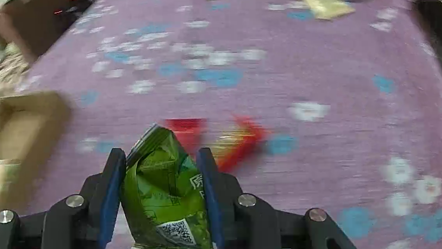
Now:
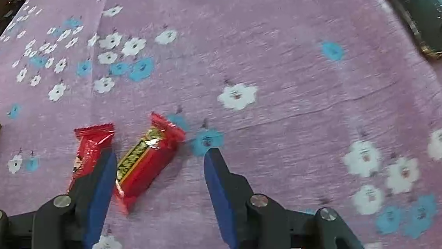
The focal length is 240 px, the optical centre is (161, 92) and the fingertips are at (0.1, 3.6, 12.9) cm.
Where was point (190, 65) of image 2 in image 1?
[269, 80]
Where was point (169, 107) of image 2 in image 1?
[249, 113]
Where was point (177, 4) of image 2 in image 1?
[258, 27]
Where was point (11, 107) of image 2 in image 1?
[85, 93]
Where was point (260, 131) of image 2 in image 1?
[322, 140]
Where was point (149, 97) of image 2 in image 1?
[232, 102]
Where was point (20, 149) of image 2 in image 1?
[93, 132]
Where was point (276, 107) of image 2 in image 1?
[335, 123]
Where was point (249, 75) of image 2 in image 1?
[317, 95]
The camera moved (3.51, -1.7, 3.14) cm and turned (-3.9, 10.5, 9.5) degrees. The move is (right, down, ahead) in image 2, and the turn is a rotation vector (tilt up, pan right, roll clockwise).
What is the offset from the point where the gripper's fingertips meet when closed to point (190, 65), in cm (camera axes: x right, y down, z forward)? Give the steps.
Same point in image 1: (269, 80)
Lens distortion: too large to triangulate
Depth ~ 19.5 cm
Right of the camera = (x - centre x) * depth / focal length = (190 - 161) * 19.5 / 240 = 2.4 cm
Down from the camera = (y - centre y) * depth / focal length = (65 - 92) * 19.5 / 240 = -2.2 cm
From the fingertips = (right, down, depth) - fingertips = (2.4, -2.2, 19.5) - (0.1, 3.6, 12.9) = (2.3, -5.8, 6.6) cm
Is that point where the fingertips would close? no
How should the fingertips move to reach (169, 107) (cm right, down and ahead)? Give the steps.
Same point in image 1: (249, 113)
Lens distortion: too large to triangulate
Depth ~ 18.0 cm
Right of the camera = (x - centre x) * depth / focal length = (169 - 161) * 18.0 / 240 = 0.6 cm
Down from the camera = (y - centre y) * depth / focal length = (107 - 92) * 18.0 / 240 = 1.1 cm
From the fingertips = (right, down, depth) - fingertips = (0.6, 1.1, 18.0) - (0.1, 3.6, 12.9) = (0.5, -2.5, 5.1) cm
Is that point where the fingertips would close? no
